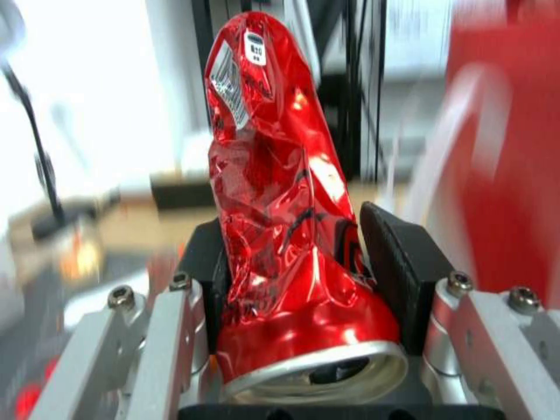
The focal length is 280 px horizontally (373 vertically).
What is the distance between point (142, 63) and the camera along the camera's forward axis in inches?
29.64

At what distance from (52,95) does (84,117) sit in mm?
107

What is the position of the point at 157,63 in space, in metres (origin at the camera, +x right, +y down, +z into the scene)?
(-0.331, -0.301, 0.760)

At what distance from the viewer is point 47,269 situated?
63.4 cm

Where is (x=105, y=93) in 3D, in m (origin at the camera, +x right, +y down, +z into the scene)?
(-0.500, -0.254, 0.802)

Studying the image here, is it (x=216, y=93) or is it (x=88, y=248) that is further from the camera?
(x=88, y=248)

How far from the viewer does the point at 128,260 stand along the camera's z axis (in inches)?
24.79

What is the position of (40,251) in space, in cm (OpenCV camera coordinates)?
(-59.0, 7.3, 69.1)

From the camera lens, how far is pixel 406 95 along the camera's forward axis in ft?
8.012

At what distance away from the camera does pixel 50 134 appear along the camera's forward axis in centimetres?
88.7

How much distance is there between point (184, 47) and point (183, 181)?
354mm

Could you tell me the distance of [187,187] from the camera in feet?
2.371

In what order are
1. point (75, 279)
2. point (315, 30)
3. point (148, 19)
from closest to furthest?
point (75, 279) < point (148, 19) < point (315, 30)

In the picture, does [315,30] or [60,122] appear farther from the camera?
[315,30]

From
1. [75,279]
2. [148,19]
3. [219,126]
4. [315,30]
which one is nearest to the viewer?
[219,126]

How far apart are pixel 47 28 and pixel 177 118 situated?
1.234 ft

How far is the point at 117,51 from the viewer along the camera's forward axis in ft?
2.471

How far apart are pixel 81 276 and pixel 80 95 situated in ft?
1.602

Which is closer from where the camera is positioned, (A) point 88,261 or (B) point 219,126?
(B) point 219,126

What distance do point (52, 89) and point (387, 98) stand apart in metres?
2.355

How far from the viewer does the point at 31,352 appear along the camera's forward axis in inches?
17.46

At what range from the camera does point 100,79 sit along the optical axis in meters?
0.791

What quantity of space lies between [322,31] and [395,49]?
1.332m
